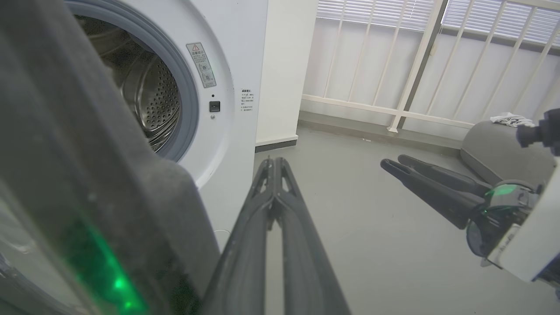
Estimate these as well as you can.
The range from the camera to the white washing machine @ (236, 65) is 41.5 cm.
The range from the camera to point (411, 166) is 25.6 cm.
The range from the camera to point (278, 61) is 113.0 cm.
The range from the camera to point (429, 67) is 120.2 cm.
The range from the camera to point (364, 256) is 72.9 cm.
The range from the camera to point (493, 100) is 119.9 cm.
